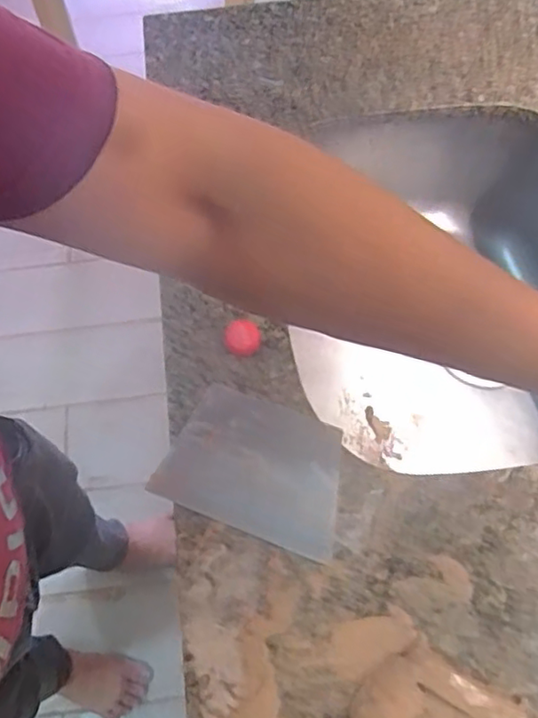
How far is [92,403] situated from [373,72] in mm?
1063

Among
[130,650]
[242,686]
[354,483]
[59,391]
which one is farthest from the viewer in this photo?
[59,391]

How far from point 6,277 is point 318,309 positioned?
1439 millimetres

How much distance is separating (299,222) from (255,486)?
0.791 feet

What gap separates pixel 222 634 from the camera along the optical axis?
1.443 feet

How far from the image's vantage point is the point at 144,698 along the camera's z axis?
4.041 feet

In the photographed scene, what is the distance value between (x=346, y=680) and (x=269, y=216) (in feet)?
1.032

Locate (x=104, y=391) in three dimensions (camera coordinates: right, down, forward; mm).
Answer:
(-411, 70, 1462)

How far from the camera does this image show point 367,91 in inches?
25.07

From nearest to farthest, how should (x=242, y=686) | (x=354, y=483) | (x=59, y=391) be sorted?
(x=242, y=686)
(x=354, y=483)
(x=59, y=391)

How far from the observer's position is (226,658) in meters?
0.435

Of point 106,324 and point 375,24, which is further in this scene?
point 106,324

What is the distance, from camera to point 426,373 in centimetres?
72.9

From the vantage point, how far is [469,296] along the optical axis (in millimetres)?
319

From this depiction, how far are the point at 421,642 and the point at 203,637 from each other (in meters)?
0.148

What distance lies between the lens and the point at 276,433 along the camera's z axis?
1.618 ft

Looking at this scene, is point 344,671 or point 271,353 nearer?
point 344,671

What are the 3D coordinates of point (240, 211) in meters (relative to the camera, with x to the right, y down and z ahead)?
(-0.016, -0.078, 0.301)

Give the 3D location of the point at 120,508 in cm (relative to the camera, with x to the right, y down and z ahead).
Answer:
(-32.7, 31.3, 131.9)

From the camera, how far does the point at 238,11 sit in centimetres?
68.3

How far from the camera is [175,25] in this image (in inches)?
26.80

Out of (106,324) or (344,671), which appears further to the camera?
(106,324)

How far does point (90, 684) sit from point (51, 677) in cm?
12.9
